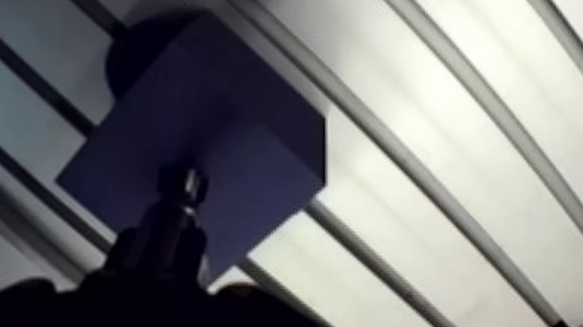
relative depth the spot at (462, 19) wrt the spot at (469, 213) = -47 millimetres.
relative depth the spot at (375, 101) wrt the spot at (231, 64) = 47 millimetres.
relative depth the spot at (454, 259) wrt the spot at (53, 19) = 43 millimetres.
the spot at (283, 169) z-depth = 207 millimetres.
